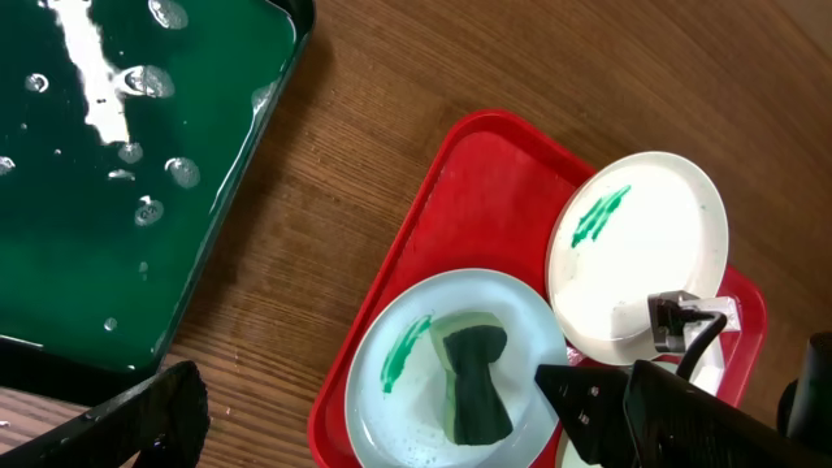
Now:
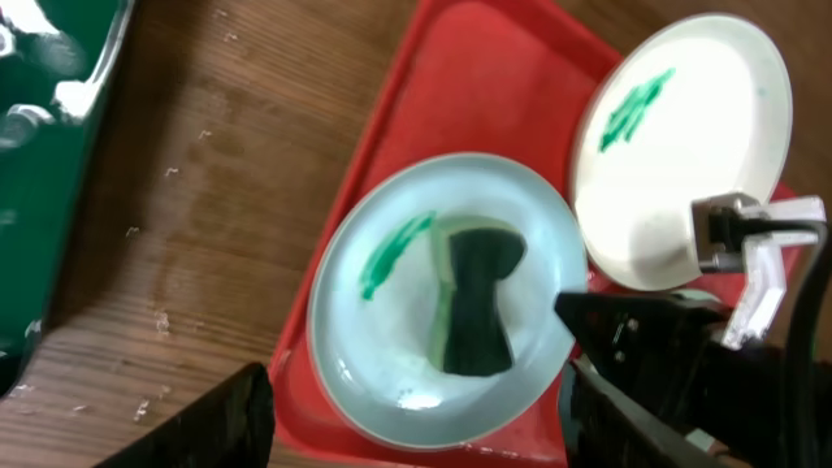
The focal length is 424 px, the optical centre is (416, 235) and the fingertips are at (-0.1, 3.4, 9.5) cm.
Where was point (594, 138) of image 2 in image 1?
[567, 236]
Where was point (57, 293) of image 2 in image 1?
[176, 330]
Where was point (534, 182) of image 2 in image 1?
[515, 284]
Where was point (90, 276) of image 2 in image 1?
[191, 315]
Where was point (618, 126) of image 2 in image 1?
[586, 228]
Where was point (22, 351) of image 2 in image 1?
[148, 369]
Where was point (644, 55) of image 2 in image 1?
[606, 175]
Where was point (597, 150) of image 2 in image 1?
[569, 245]
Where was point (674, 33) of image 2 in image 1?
[629, 160]
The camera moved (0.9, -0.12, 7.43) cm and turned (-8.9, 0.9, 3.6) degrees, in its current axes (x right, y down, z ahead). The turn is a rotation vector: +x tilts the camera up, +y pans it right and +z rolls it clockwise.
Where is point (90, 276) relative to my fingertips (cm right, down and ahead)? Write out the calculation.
Match in image 1: (191, 315)
Lens distortion: small
Corrected for the turn = (191, 315) rotated by (8.9, -0.9, -3.6) degrees = (190, 263)
Disparity in x = 190 − 90 = 100 px
Pixels from centre = 190 − 416 = -226 px
Depth = (focal length × move right − pixels from centre × move ahead) ÷ disparity = (424 × 0.9 − (-226) × 7.43) ÷ 100 = (381.6 − (-1679.18)) ÷ 100 = 2060.78 ÷ 100 = 20.6 cm
Right of the camera ≈ -16.1 cm
Down from the camera ≈ 2.0 cm
Offset = (right, down, depth) − fingertips = (-16.1, 2.0, 20.6) − (-0.1, 3.4, 9.5) = (-16.0, -1.4, 11.1) cm
Between the fingers? no
